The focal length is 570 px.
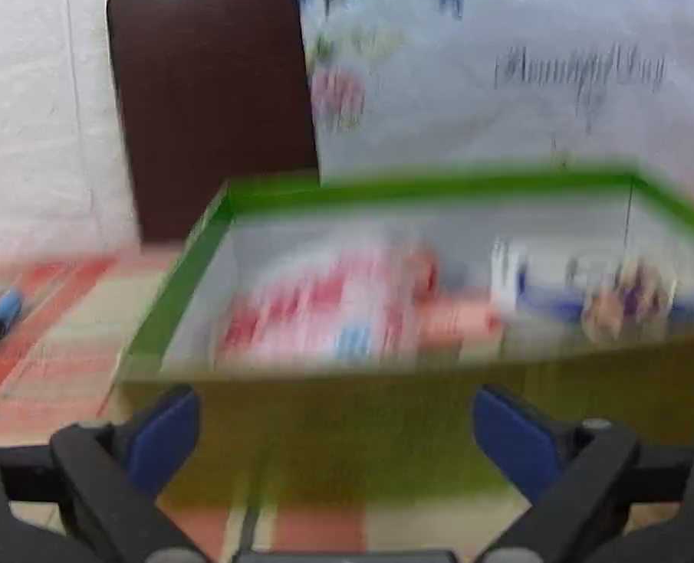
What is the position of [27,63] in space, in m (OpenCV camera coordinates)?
(-0.293, -0.198, 0.437)

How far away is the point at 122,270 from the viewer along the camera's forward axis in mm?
436

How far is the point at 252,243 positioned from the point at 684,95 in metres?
0.408

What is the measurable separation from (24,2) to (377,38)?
0.325 meters

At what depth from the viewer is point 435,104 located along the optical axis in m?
0.444

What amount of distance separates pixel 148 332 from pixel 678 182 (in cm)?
48.5

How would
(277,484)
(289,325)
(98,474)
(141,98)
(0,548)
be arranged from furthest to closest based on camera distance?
(141,98), (289,325), (277,484), (98,474), (0,548)

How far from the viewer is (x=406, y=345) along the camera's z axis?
0.688 feet

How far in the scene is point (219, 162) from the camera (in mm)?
461

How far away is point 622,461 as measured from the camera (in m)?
0.079

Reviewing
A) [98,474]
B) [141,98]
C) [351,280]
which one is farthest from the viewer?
[141,98]

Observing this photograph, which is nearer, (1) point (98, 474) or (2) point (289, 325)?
(1) point (98, 474)

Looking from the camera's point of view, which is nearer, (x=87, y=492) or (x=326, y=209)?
(x=87, y=492)

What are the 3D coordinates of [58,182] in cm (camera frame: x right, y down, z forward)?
(-26.9, -9.1, 48.1)

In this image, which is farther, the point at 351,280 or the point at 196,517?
the point at 351,280

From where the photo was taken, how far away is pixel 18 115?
0.455 meters

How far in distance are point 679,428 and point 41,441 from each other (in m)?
0.271

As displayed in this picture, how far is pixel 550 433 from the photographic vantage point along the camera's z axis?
0.319 feet

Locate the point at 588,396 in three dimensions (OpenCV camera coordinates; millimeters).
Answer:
(78, 38, 172)

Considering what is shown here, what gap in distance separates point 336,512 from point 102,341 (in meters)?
0.199

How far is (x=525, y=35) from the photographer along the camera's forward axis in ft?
1.391

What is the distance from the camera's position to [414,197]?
352mm

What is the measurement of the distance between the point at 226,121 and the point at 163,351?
28.2 centimetres
